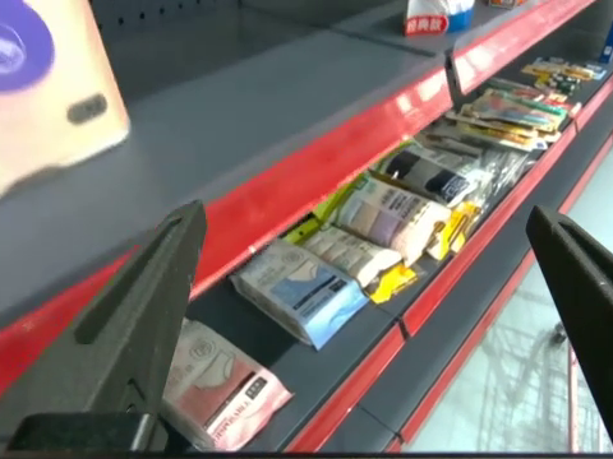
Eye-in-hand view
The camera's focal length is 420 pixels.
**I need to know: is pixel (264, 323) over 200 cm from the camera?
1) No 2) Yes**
1

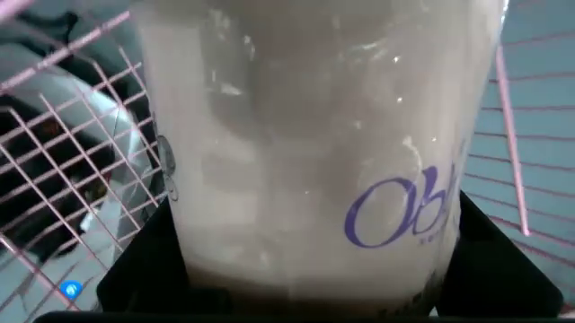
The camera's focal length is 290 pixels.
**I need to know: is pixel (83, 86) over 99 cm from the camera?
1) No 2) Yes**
1

